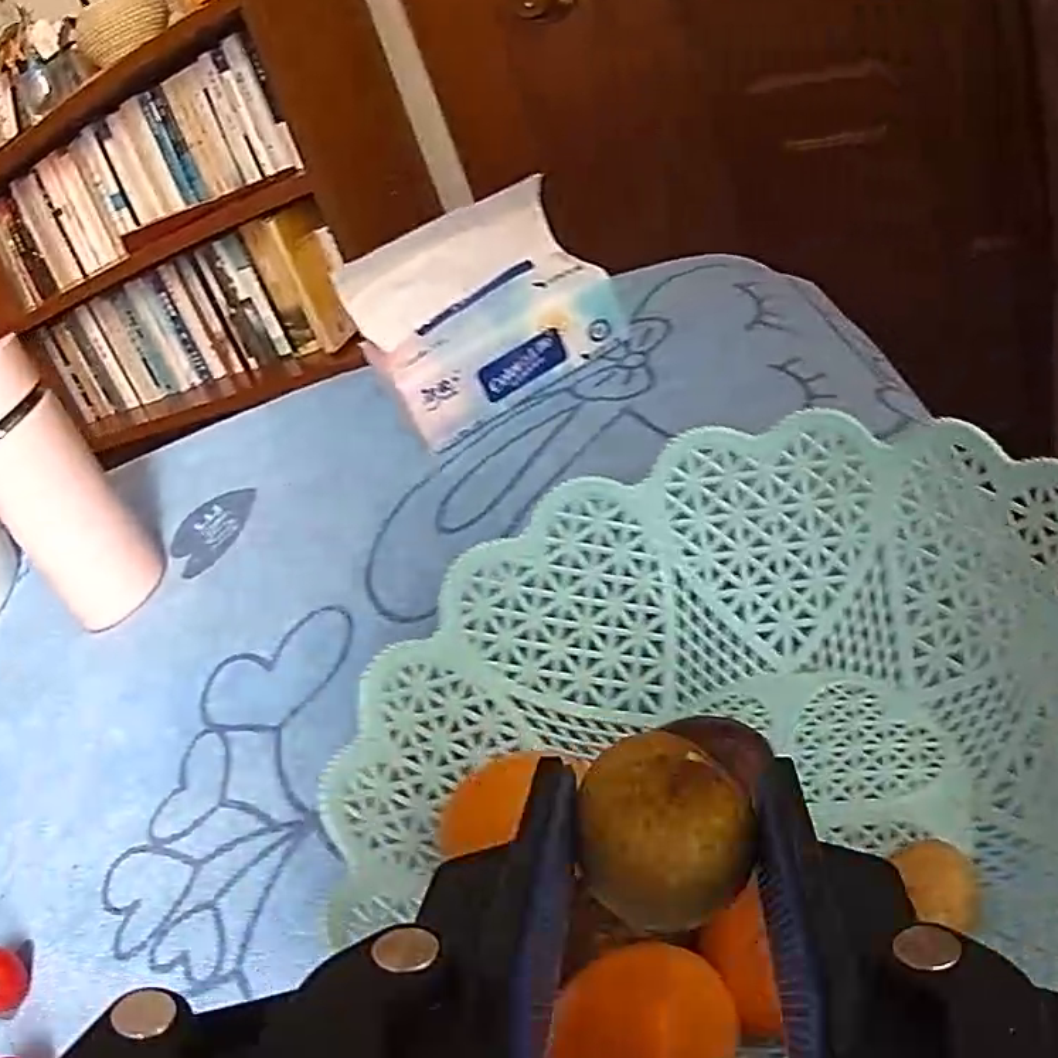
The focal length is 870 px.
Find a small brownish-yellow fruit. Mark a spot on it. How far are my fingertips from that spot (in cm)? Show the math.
Where the fingertips would meet: pixel (665, 808), depth ≈ 12.9 cm
Small brownish-yellow fruit: pixel (663, 813), depth ≈ 11.1 cm
Ahead = object depth - fingertip depth = 11.1 - 12.9 = -1.8 cm
Right of the fingertips ≈ 0.0 cm
Down from the fingertips ≈ -0.4 cm
Straight-line distance = √(ahead² + right² + down²) = √((-1.8)² + 0.0² + (-0.4)²) = 1.8 cm
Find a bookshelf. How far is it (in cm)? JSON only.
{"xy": [309, 27], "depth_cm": 85.1}
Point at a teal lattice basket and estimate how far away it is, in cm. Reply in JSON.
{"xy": [931, 621], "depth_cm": 24.3}
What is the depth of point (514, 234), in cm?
44.0
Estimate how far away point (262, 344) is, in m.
1.174
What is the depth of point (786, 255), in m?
1.116
